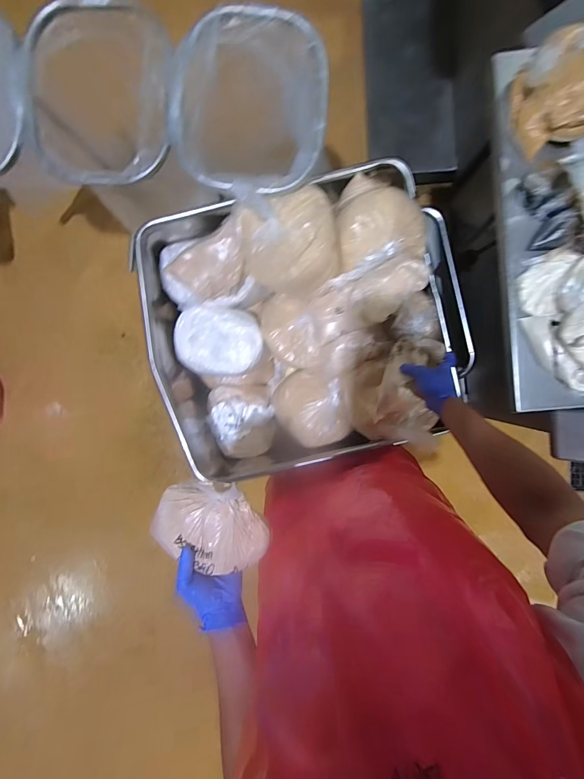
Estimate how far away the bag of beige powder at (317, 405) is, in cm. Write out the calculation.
Opposite edges: (273, 407), (351, 407)
Actual size ≈ 21.4 cm
Size in the image = 351 - 273 = 78 px
Focal length ≈ 360 px
Distance from the camera = focal length · actual size / size in the image = 360 · 21.4 / 78 = 98.8 cm
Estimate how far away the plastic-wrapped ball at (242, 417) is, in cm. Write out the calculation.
Opposite edges: (243, 386), (243, 458)
Actual size ≈ 22.3 cm
Size in the image = 458 - 386 = 72 px
Distance from the camera = focal length · actual size / size in the image = 360 · 22.3 / 72 = 111.5 cm
